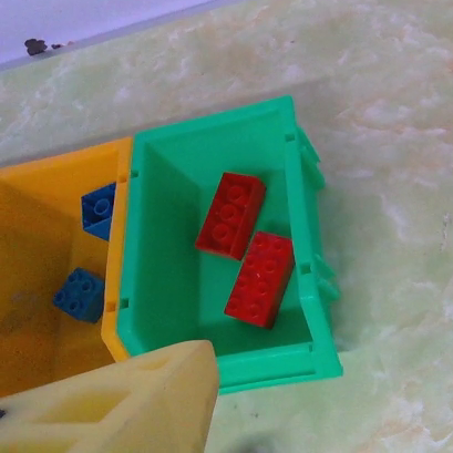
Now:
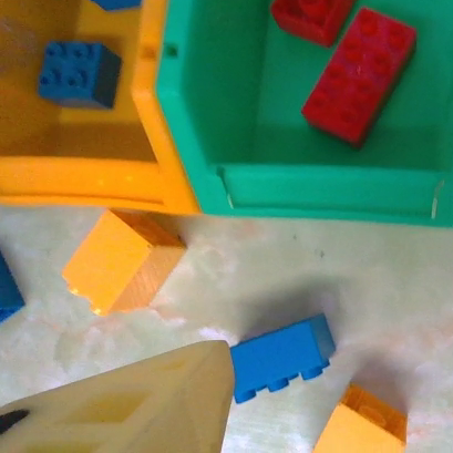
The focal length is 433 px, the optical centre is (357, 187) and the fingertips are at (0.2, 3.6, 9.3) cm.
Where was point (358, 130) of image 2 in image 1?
[263, 317]
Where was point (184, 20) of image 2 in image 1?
[132, 278]
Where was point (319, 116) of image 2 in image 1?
[237, 314]
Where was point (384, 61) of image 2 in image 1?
[274, 266]
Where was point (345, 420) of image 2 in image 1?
out of view
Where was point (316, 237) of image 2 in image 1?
[250, 403]
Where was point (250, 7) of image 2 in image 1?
[182, 247]
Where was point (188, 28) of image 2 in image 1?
[135, 283]
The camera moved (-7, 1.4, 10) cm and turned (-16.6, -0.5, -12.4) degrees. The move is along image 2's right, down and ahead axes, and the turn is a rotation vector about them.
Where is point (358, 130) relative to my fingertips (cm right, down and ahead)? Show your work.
Match in image 1: (263, 317)
Lens distortion: small
Corrected for the turn = (263, 317) rotated by (16.6, 0.5, 12.4) degrees = (259, 167)
Parallax in x = 259 - 358 = -99 px
Pixels from centre = 259 - 357 = -98 px
Depth = (focal length · move right - pixels from centre · move ahead) / parallax = (433 · (-7) - (-98) · 10) / (-99) = (-3031 - (-980)) / (-99) = -2051 / (-99) = 20.7 cm
Right of the camera = (x - centre x) · depth / focal length = (358 - 357) · 20.7 / 433 = 0.0 cm
Down from the camera = (y - centre y) · depth / focal length = (130 - 187) · 20.7 / 433 = -2.7 cm
From the fingertips = (right, down, depth) - fingertips = (0.0, -2.7, 20.7) - (0.2, 3.6, 9.3) = (-0.2, -6.3, 11.4) cm
Would the fingertips close on that exact spot? no
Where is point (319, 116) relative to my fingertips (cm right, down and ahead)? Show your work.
Match in image 1: (237, 314)
Lens distortion: small
Corrected for the turn = (237, 314) rotated by (16.6, 0.5, 12.4) degrees = (235, 159)
Parallax in x = 235 - 319 = -84 px
Pixels from centre = 235 - 357 = -122 px
Depth = (focal length · move right - pixels from centre · move ahead) / parallax = (433 · (-7) - (-122) · 10) / (-84) = (-3031 - (-1220)) / (-84) = -1811 / (-84) = 21.6 cm
Right of the camera = (x - centre x) · depth / focal length = (319 - 357) · 21.6 / 433 = -1.9 cm
Down from the camera = (y - centre y) · depth / focal length = (116 - 187) · 21.6 / 433 = -3.5 cm
From the fingertips = (right, down, depth) - fingertips = (-1.9, -3.5, 21.6) - (0.2, 3.6, 9.3) = (-2.1, -7.1, 12.3) cm
Would the fingertips close on that exact spot? no
